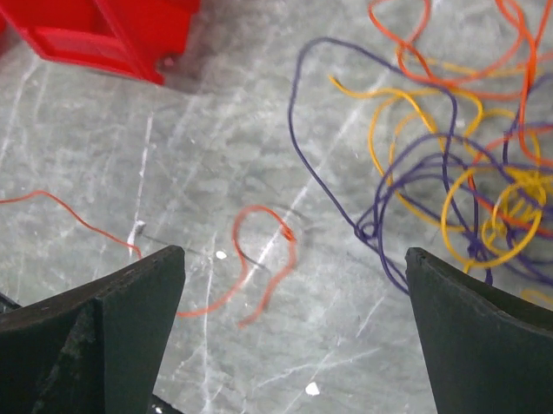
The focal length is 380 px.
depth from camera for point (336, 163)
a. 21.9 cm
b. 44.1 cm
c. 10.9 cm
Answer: a
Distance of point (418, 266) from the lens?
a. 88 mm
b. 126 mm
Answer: b
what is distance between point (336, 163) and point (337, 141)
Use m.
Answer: 0.013 m
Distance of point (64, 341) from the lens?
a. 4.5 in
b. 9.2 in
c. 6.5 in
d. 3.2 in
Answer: d
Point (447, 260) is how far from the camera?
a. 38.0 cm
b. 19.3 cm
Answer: b
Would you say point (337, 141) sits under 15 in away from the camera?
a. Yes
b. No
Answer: a
